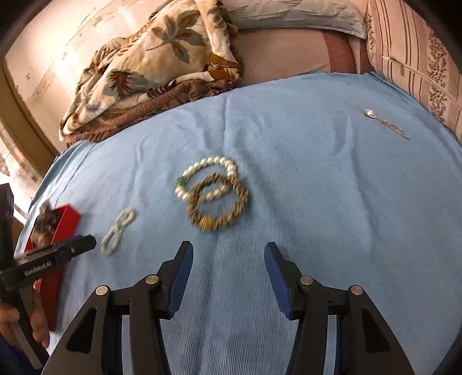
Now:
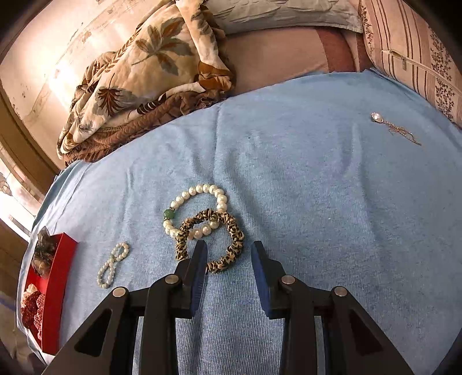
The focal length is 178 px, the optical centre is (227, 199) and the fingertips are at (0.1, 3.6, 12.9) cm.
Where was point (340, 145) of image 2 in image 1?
[335, 132]
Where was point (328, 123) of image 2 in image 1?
[325, 114]
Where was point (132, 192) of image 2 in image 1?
[141, 166]
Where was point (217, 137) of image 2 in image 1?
[226, 120]
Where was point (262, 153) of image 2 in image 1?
[267, 134]
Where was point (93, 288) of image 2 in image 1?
[97, 256]
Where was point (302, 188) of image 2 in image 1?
[301, 163]
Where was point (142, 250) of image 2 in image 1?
[152, 214]
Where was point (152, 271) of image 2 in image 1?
[161, 233]
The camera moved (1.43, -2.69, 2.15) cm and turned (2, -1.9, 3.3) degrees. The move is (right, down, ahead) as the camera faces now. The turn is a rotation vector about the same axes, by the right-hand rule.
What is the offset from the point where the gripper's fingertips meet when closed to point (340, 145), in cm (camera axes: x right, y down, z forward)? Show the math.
In image 1: (335, 132)
Lens distortion: too large to triangulate
Depth ≈ 15.9 cm
Right of the camera ≈ 12.2 cm
Down from the camera ≈ -5.9 cm
Offset = (right, down, depth) - fingertips = (12.2, -5.9, 15.9) - (0.1, 3.6, 12.9) = (12.1, -9.5, 3.0) cm
If I closed now, would that point be between the fingertips? no
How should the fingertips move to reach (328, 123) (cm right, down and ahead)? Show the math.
In image 1: (325, 114)
Lens distortion: too large to triangulate
Depth ≈ 18.6 cm
Right of the camera ≈ 12.9 cm
Down from the camera ≈ -9.7 cm
Offset = (right, down, depth) - fingertips = (12.9, -9.7, 18.6) - (0.1, 3.6, 12.9) = (12.8, -13.3, 5.7) cm
If I closed now, would that point be between the fingertips? no
